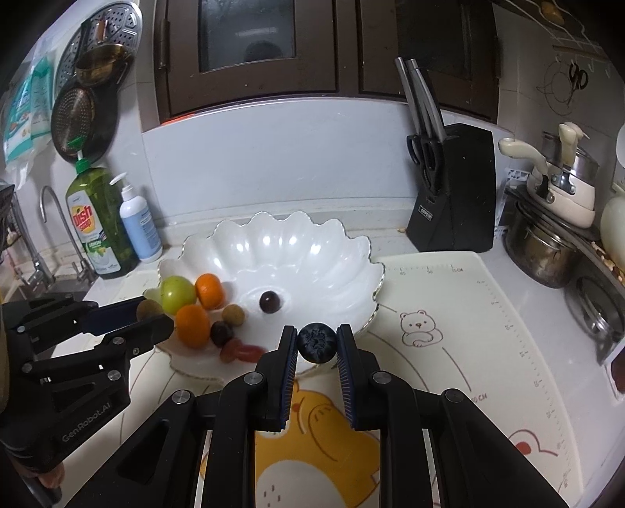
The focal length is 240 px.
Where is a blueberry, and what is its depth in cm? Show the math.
Pixel: (316, 343)
Edges: (317, 322), (317, 364)
Apparent size = 364 − 322 = 42 px
Actual size ≈ 2.1 cm
Distance from the camera = focal length × actual size / apparent size = 240 × 2.1 / 42 = 12.0 cm
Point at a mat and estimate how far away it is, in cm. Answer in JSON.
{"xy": [468, 332], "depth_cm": 25.9}
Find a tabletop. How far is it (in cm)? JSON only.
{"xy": [390, 242], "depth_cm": 42.8}
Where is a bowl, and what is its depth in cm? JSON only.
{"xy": [297, 250], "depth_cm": 36.0}
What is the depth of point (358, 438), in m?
0.177
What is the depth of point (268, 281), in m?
0.343
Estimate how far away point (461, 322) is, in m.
0.274
